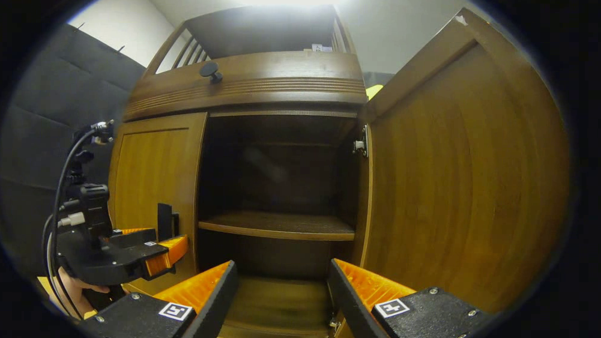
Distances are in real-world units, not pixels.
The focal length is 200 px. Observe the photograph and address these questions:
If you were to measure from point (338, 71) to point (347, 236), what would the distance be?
1.087 feet

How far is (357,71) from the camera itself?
0.301 metres

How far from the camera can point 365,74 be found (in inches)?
44.58

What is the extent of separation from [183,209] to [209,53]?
0.846 meters

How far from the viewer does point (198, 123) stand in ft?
1.041

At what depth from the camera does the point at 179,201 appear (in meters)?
0.290

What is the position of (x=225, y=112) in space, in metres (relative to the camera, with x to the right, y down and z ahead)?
(-0.136, -0.120, 0.323)

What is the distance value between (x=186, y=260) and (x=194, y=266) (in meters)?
0.020

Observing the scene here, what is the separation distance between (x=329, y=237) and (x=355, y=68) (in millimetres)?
345

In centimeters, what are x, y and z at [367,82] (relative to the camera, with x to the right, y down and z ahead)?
(45.5, -65.2, 111.4)

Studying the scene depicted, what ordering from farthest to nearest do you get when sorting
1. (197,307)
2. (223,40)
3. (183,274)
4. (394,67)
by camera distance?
(394,67), (223,40), (183,274), (197,307)

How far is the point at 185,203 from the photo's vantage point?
289 mm

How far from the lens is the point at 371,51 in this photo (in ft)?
3.786

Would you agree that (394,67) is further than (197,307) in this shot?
Yes

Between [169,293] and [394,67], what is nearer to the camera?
[169,293]

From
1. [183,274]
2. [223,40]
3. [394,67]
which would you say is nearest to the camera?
[183,274]

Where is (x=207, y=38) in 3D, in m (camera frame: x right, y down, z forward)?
(-0.382, -0.656, 0.581)

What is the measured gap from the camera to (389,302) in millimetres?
62

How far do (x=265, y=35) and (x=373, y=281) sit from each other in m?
0.894

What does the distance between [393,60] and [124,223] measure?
1747 millimetres

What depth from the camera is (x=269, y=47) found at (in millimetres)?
682

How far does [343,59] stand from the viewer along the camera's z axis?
0.307 m
